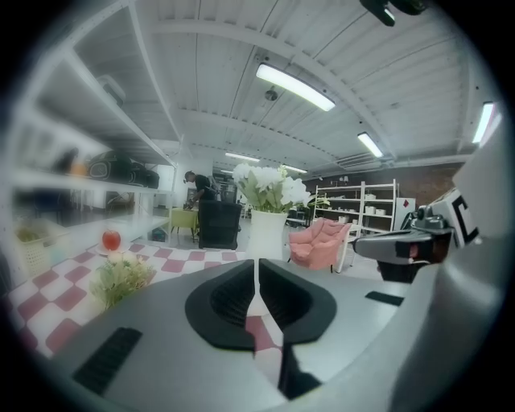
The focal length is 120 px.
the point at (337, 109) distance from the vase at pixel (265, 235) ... 2.74 meters
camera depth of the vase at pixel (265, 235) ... 0.23 meters
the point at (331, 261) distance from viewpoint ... 1.36 meters
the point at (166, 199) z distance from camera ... 4.30 meters
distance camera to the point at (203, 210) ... 1.27 meters
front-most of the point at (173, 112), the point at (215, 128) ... the point at (173, 112)
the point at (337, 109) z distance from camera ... 1.68 meters
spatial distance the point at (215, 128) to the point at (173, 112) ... 1.18 meters
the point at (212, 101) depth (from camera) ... 1.89 meters
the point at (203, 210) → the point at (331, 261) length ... 1.72 meters
